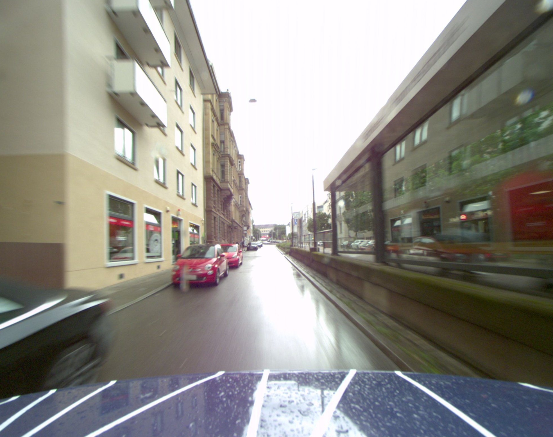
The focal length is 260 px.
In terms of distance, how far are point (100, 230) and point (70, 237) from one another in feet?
4.34

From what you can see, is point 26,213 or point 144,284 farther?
point 144,284

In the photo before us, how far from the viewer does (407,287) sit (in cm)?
377

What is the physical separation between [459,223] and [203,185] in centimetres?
2431

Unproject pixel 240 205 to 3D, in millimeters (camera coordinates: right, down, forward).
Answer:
(-7349, -2507, 51187)

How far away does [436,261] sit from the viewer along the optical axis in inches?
139

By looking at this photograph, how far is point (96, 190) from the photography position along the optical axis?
8231mm

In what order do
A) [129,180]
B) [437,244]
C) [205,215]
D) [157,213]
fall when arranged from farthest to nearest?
[205,215] → [157,213] → [129,180] → [437,244]

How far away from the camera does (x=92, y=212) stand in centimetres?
789

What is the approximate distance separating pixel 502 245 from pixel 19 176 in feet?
33.7

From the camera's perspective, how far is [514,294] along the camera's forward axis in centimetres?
235

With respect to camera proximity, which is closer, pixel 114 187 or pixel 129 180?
pixel 114 187

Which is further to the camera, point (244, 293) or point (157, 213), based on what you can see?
point (157, 213)

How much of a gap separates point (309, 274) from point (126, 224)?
7.87 meters

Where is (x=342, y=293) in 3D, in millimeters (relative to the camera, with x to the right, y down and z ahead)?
(1853, 2147, 7227)

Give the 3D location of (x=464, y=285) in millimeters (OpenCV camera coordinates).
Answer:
(2163, 779, 2981)

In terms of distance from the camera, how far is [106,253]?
8.38m

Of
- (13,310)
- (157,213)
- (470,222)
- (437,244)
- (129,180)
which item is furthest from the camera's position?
(157,213)

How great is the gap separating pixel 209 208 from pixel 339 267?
19943 millimetres

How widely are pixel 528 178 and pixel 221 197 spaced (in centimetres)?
2947

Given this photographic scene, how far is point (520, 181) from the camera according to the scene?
2.36 m

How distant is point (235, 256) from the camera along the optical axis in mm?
14928

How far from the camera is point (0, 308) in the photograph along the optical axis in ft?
6.29
